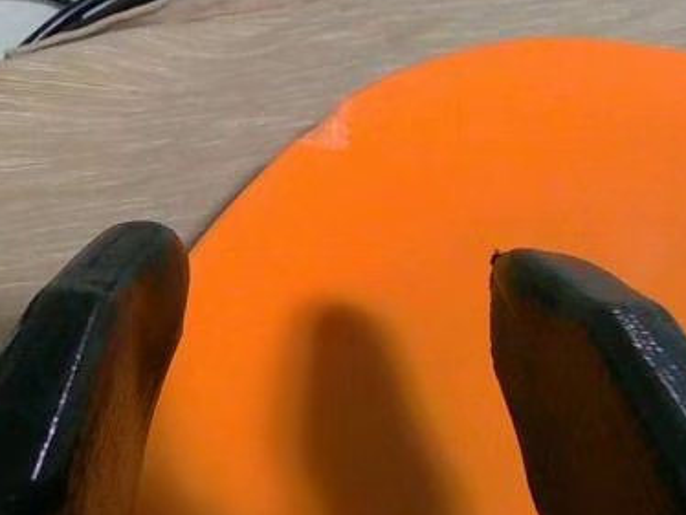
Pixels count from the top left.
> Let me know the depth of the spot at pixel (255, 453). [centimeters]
11.6 centimeters.
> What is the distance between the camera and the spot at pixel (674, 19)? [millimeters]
236 millimeters.
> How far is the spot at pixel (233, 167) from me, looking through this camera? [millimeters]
204 millimeters.
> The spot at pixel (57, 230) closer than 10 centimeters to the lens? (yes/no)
No.
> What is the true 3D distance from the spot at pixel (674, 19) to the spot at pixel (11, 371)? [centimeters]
23.2 centimeters.
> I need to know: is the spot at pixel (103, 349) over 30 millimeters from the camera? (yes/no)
Yes.
